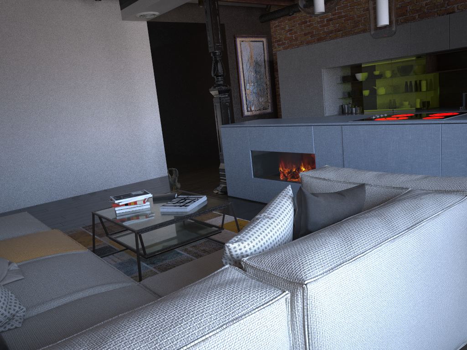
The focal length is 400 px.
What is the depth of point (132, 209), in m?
3.030
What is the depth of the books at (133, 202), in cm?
302.7
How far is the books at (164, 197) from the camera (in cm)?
322.7
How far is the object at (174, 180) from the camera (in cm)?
333.3
